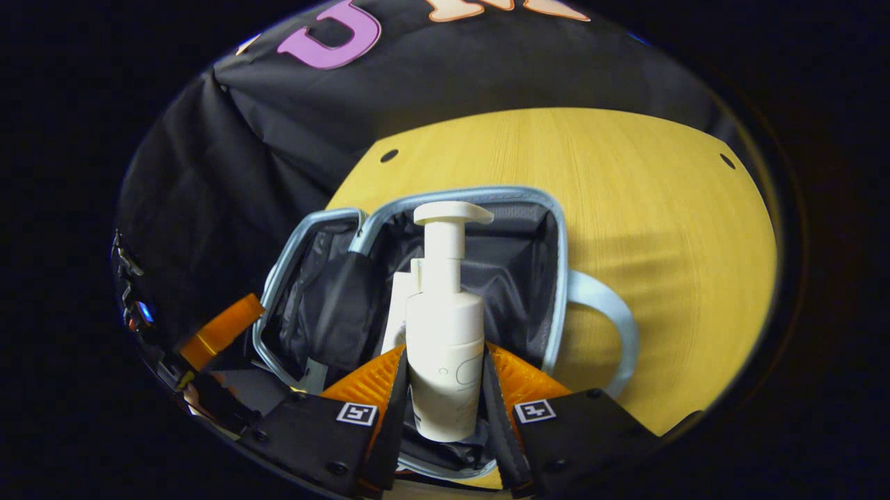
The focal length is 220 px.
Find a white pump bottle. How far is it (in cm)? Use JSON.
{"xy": [445, 333], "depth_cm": 10.5}
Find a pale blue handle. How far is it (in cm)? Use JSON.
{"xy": [612, 313], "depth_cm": 17.0}
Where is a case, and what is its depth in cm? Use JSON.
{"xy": [555, 235], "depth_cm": 16.3}
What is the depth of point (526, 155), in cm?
32.4
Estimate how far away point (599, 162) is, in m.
0.26
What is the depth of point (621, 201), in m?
0.22
